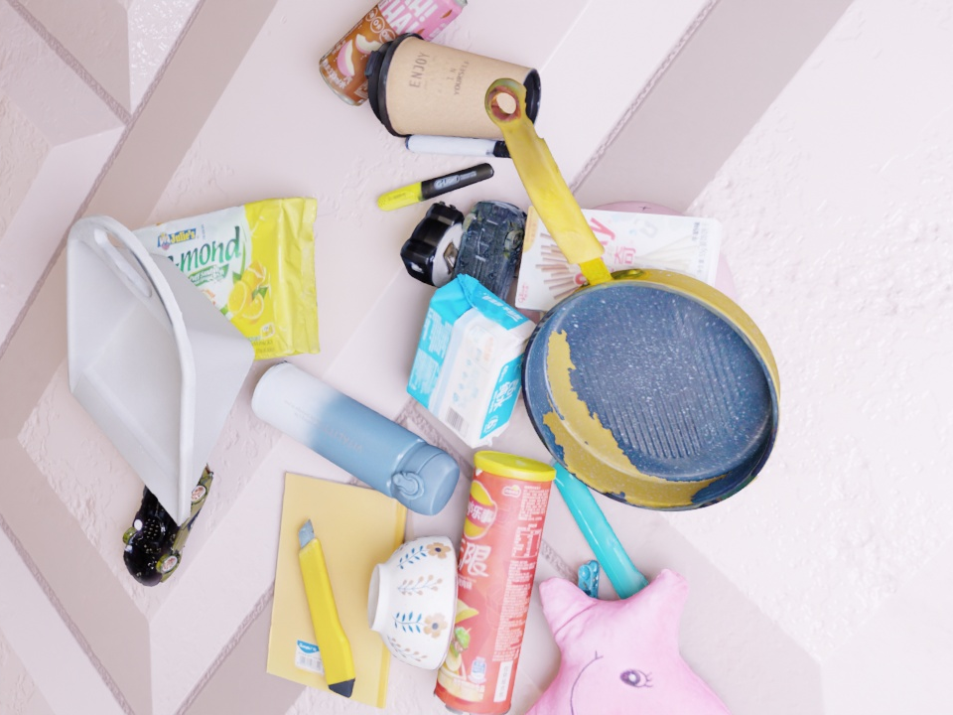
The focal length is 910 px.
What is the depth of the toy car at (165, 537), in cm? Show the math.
Edge pixels: (206, 467), (157, 585)
Physical size parallel to the image plane ≈ 13.8 cm
Size in pixels = √((206 - 157)² + (585 - 467)²) = 128 px
Distance from the camera = focal length · physical size / size in pixels = 910 · 13.8 / 128 = 98.1 cm
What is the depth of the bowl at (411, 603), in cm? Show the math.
Edge pixels: (429, 535), (421, 669)
Physical size parallel to the image plane ≈ 11.6 cm
Size in pixels = √((429 - 421)² + (669 - 535)²) = 134 px
Distance from the camera = focal length · physical size / size in pixels = 910 · 11.6 / 134 = 78.8 cm
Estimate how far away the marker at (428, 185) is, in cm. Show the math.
Edge pixels: (377, 205), (493, 168)
Physical size parallel to the image plane ≈ 11.4 cm
Size in pixels = √((493 - 377)² + (205 - 168)²) = 122 px
Distance from the camera = focal length · physical size / size in pixels = 910 · 11.4 / 122 = 85.0 cm
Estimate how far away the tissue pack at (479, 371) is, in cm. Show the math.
Edge pixels: (492, 292), (453, 432)
Physical size parallel to the image plane ≈ 12.5 cm
Size in pixels = √((492 - 453)² + (432 - 292)²) = 145 px
Distance from the camera = focal length · physical size / size in pixels = 910 · 12.5 / 145 = 78.4 cm
